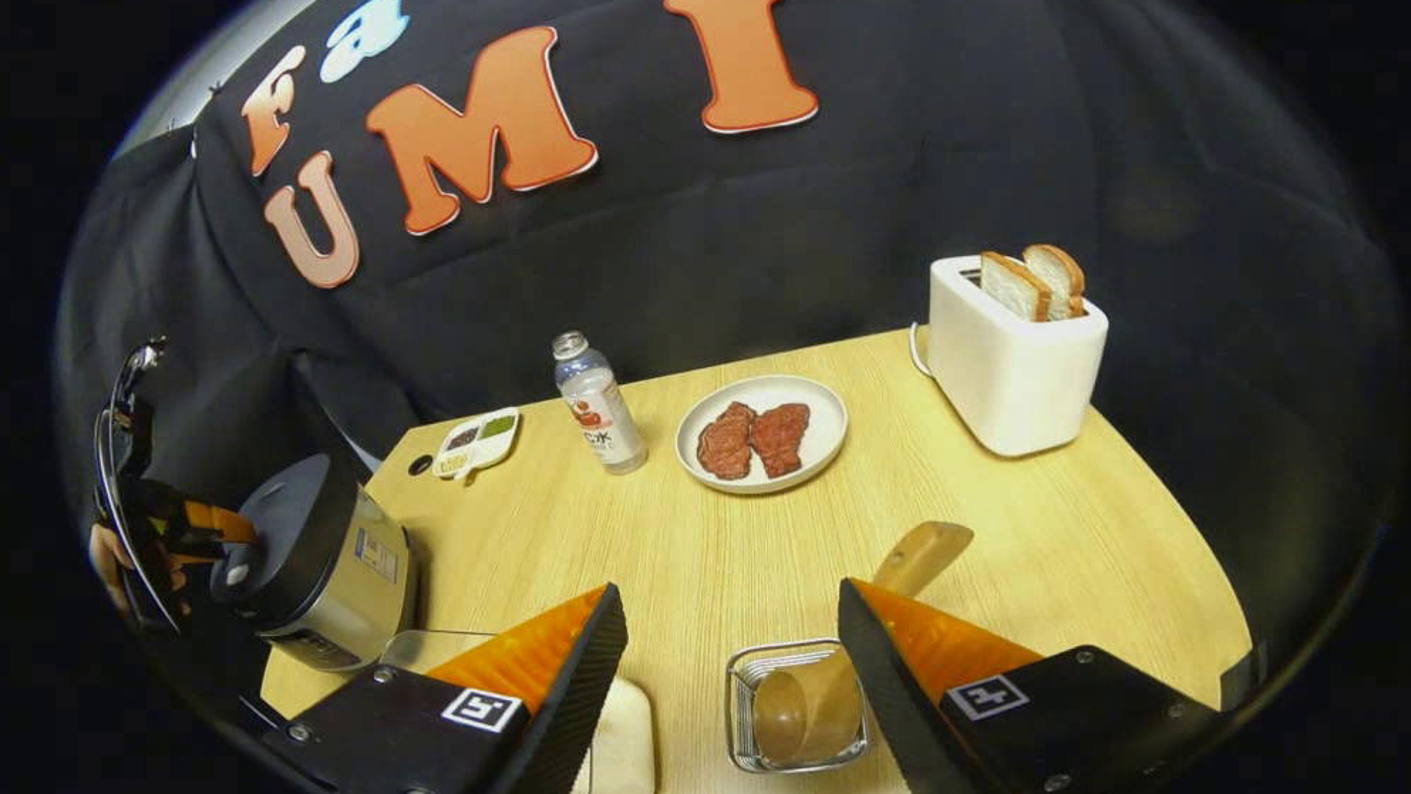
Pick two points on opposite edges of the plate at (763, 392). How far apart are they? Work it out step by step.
Actual size ~ 20.5 cm
Edges: (678, 451), (847, 417)
Size in the image = sqrt((847 - 678)**2 + (451 - 417)**2) = 172 px
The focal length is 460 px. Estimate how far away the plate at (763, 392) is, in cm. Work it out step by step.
Distance from the camera = focal length * actual size / size in the image = 460 * 20.5 / 172 = 54.8 cm
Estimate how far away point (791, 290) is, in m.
0.702
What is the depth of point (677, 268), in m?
0.685
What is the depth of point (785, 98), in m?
0.516
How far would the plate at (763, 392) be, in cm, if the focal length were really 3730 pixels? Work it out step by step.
Distance from the camera = focal length * actual size / size in the image = 3730 * 20.5 / 172 = 444.6 cm
